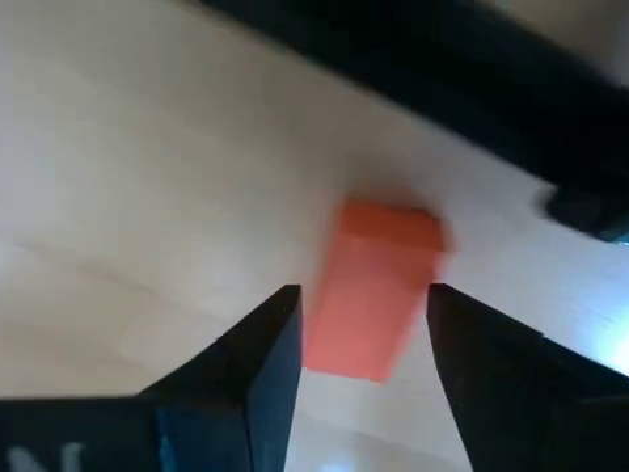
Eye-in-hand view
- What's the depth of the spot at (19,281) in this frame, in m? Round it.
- 0.15 meters
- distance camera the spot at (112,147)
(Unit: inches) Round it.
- 4 inches
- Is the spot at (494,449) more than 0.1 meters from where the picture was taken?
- no
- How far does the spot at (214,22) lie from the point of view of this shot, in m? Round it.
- 0.09 meters
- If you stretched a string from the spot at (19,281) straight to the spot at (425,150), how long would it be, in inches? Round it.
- 6 inches
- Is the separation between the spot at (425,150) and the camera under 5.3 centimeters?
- no
